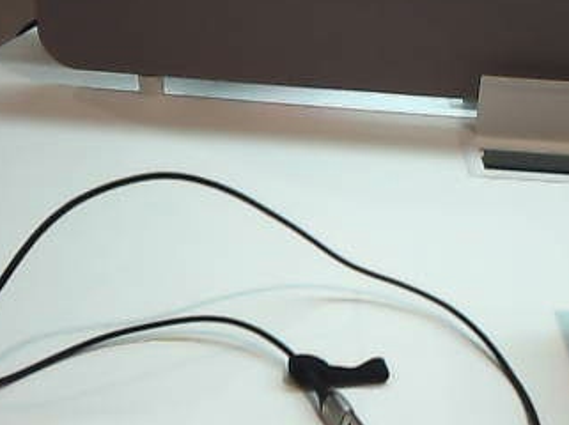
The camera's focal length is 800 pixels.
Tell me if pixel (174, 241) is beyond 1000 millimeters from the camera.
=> No.
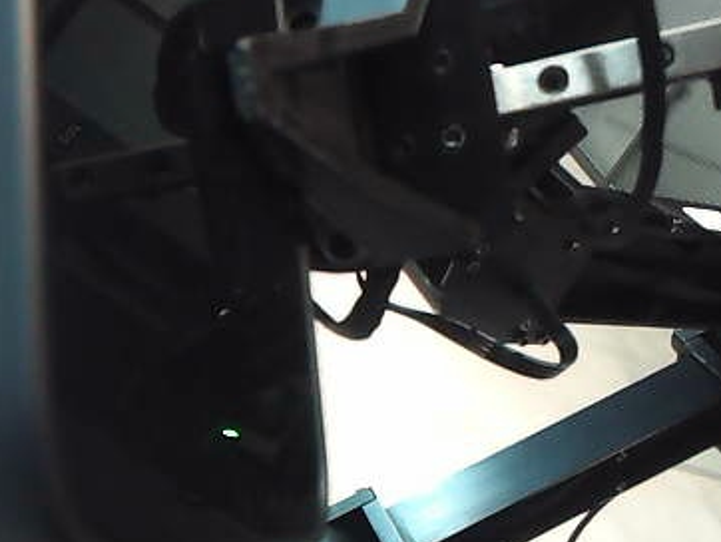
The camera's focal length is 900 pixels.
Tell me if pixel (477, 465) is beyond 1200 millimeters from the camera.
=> No.
